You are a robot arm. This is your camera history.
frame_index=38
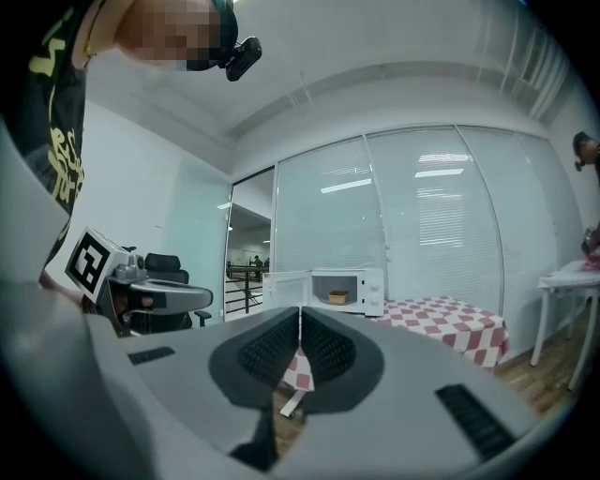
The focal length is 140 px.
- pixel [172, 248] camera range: 1.29m.
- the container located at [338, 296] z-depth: 0.81m.
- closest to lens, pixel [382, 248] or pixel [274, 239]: Pixel [382, 248].
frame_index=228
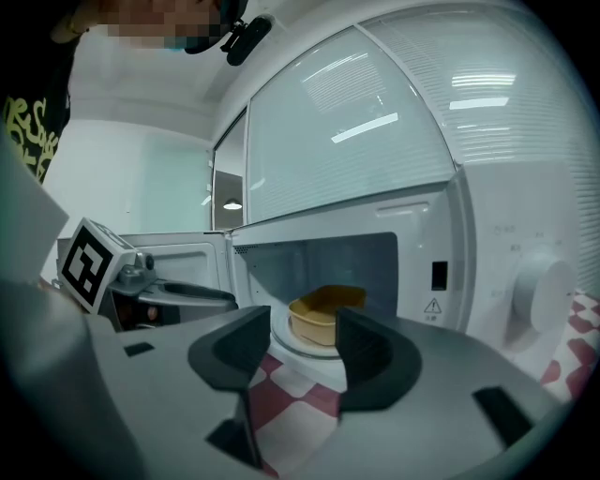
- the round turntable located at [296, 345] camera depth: 0.21m.
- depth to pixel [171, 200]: 1.20m.
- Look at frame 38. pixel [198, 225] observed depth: 1.60m.
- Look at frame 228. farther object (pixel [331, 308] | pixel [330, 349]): Pixel [331, 308].
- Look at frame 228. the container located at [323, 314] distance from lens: 0.28m.
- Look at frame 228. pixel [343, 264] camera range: 0.42m.
